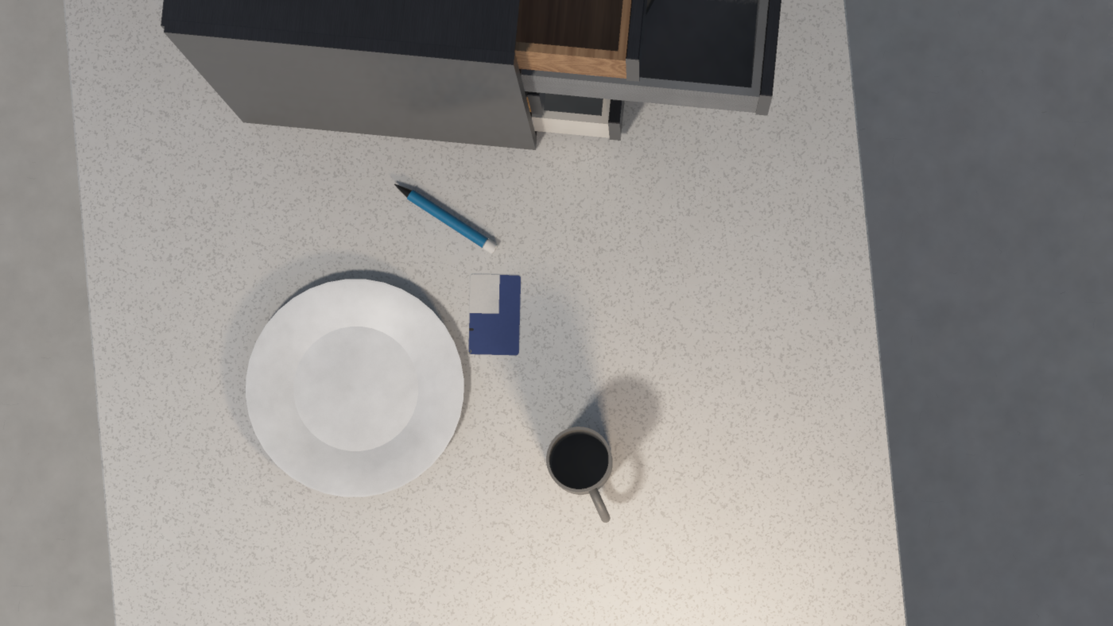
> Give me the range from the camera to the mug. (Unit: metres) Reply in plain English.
The camera is 3.85 meters from the mug.
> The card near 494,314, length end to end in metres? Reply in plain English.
around 0.09 meters
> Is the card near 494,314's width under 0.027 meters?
Nope.
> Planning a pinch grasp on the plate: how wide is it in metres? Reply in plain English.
Probably around 0.23 meters.
